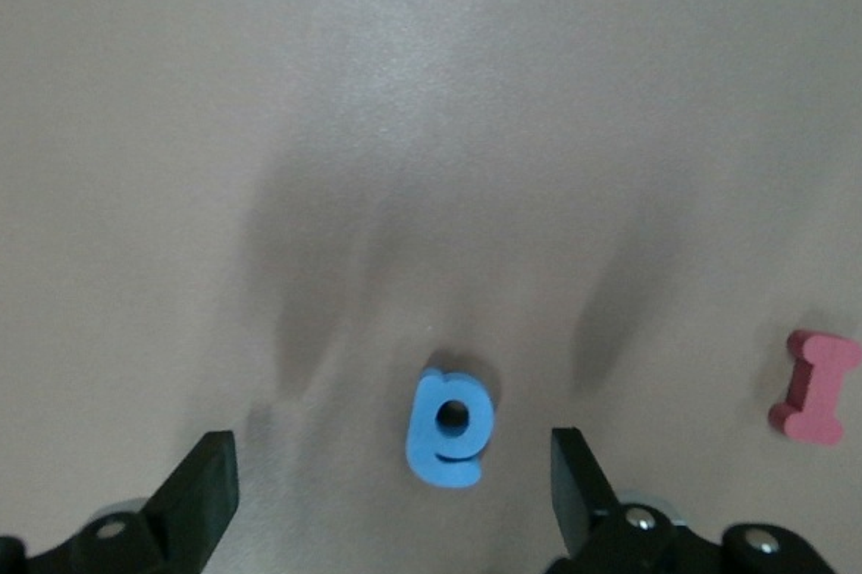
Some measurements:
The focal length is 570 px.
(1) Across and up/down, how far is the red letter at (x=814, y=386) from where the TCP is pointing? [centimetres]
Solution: right by 12.1, up by 1.6
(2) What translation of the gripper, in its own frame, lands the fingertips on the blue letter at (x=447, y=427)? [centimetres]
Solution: right by 1.5, up by 0.1, forward by 0.6
